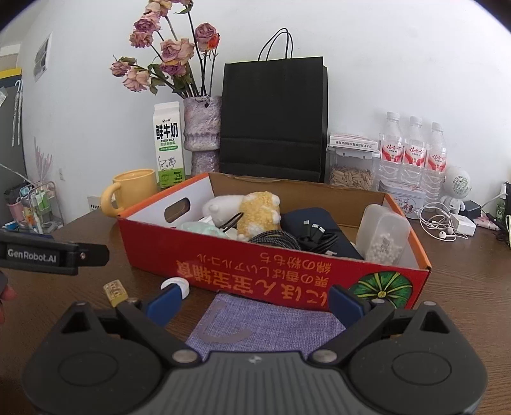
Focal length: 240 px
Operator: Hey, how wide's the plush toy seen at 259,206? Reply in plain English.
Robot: The real-world width of the plush toy seen at 259,206 is close to 1.9 in.
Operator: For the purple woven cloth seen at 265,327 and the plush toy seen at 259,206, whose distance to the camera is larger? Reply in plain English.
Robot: As for the purple woven cloth seen at 265,327 and the plush toy seen at 259,206, the farther away is the plush toy.
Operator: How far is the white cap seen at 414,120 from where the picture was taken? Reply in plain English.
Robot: In this image, the depth of the white cap seen at 414,120 is roughly 17.1 in.
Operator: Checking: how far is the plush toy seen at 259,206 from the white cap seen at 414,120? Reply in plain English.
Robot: The white cap seen at 414,120 lies at a distance from the plush toy seen at 259,206 of about 18.0 in.
